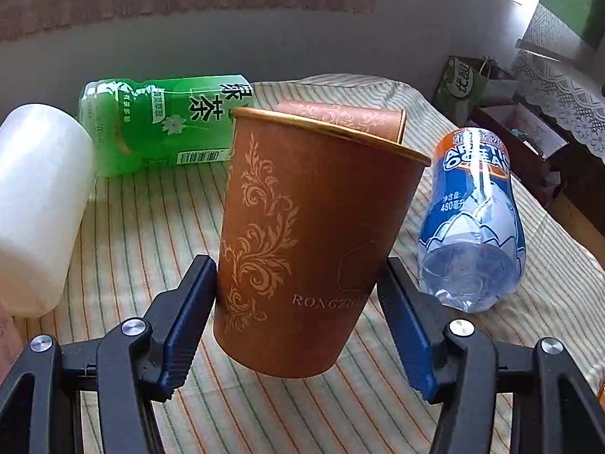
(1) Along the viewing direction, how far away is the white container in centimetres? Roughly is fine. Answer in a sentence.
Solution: Along the camera's viewing axis, the white container is 10 cm out.
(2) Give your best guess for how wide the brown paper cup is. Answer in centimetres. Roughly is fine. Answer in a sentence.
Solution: Measured across, the brown paper cup comes to 5 cm.
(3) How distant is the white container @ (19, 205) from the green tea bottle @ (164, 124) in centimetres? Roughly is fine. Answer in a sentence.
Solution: The direct distance between the green tea bottle and the white container works out to 10 cm.
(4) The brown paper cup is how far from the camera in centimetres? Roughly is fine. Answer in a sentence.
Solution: In this image, the depth of the brown paper cup is roughly 9 cm.
